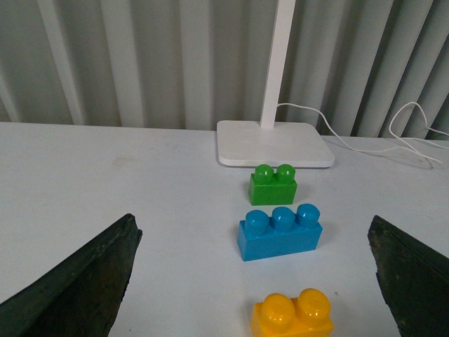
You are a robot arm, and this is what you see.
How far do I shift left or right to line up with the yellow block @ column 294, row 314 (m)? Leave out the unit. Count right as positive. 0.046
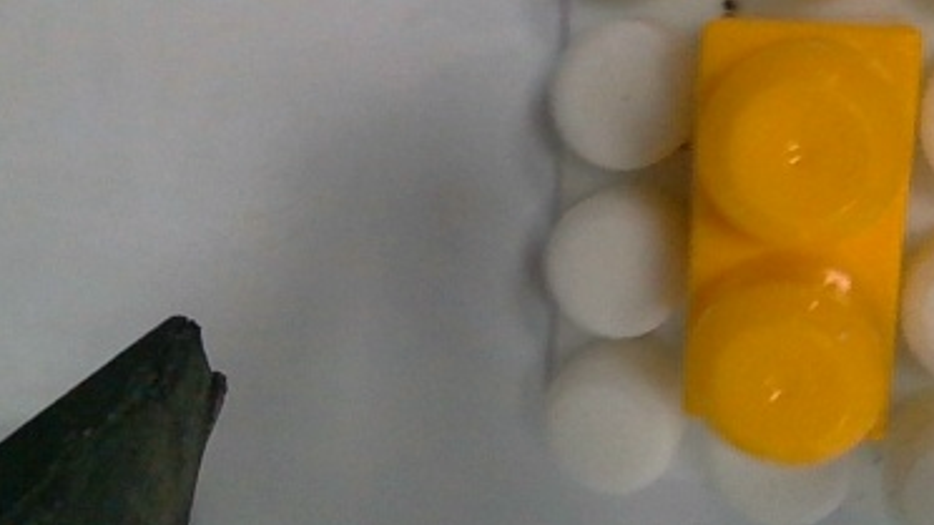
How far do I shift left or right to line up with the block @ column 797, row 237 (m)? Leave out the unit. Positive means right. 0.027
